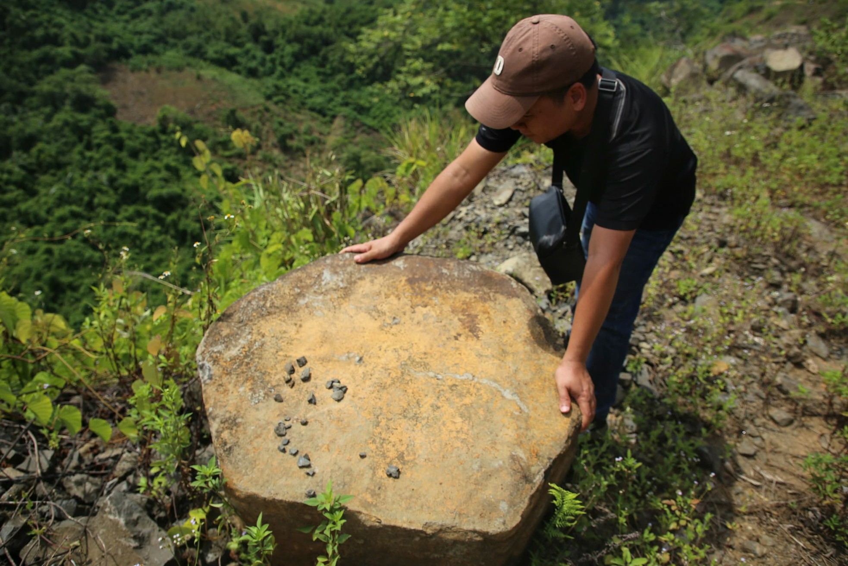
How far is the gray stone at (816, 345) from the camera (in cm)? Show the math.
Endpoints: (806, 335), (828, 357)
Actual size ≈ 19.7 cm
Size in the image = sqrt((828 - 806)^2 + (357 - 335)^2) = 31 px
Focal length ≈ 490 px
Depth = focal length * actual size / size in the image = 490 * 19.7 / 31 = 311.4 cm
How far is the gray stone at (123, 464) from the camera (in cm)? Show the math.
Endpoints: (134, 451), (118, 478)
Actual size ≈ 13.7 cm
Size in the image = sqrt((134 - 118)^2 + (478 - 451)^2) = 31 px
Depth = focal length * actual size / size in the image = 490 * 13.7 / 31 = 216.5 cm
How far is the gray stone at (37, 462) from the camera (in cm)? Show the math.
Endpoints: (16, 467), (49, 467)
Actual size ≈ 14.7 cm
Size in the image = 49 - 16 = 33 px
Depth = focal length * actual size / size in the image = 490 * 14.7 / 33 = 218.3 cm
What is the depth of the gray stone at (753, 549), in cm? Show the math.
Endpoints: (741, 543), (766, 552)
Actual size ≈ 11.7 cm
Size in the image = sqrt((766 - 741)^2 + (552 - 543)^2) = 27 px
Depth = focal length * actual size / size in the image = 490 * 11.7 / 27 = 212.3 cm
